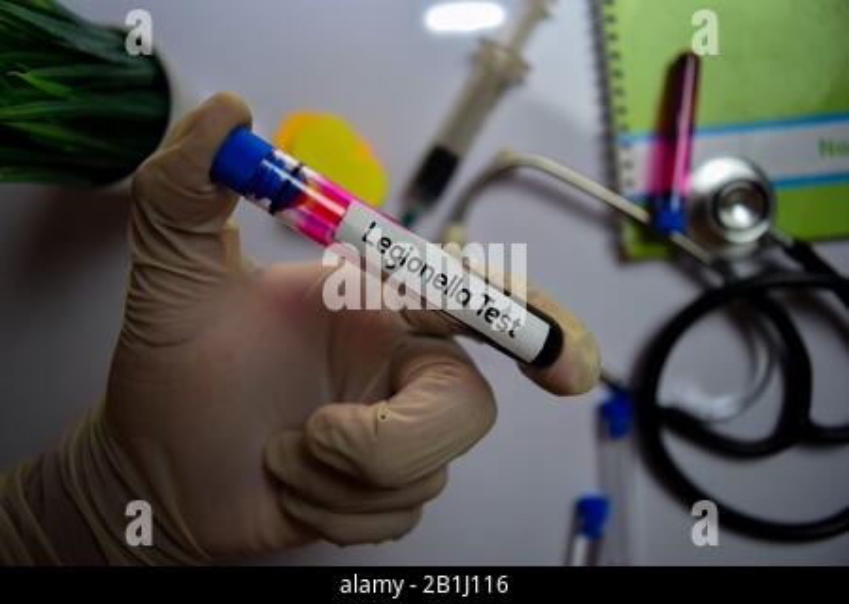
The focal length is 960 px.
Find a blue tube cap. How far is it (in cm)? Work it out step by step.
Location: (240, 159)
Edges: (223, 184), (255, 134)
Span in pixels = √((255 - 223)² + (184 - 134)²) = 59 px
Real span ≈ 1.7 cm
Depth = focal length × real span / span in pixels = 960 × 1.7 / 59 = 27.7 cm
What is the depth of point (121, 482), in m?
0.334
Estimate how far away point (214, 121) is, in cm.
27.9
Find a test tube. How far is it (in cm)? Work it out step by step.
Location: (383, 248)
Edges: (221, 146), (557, 353)
Span in pixels = √((557 - 221)² + (353 - 146)²) = 395 px
Real span ≈ 11.6 cm
Depth = focal length × real span / span in pixels = 960 × 11.6 / 395 = 28.2 cm
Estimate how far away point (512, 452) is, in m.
0.387
